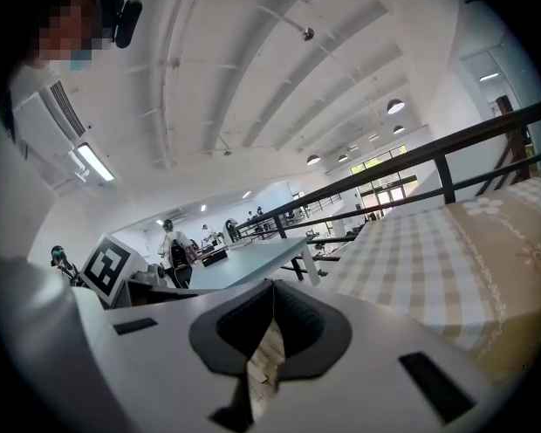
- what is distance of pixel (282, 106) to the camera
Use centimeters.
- 292.4 cm
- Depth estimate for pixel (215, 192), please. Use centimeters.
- 377.7 cm
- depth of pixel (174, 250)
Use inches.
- 68.2 in
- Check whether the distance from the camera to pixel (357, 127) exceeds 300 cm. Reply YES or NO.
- YES
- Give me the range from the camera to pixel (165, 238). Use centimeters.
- 178.4 cm
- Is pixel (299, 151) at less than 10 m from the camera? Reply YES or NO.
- YES
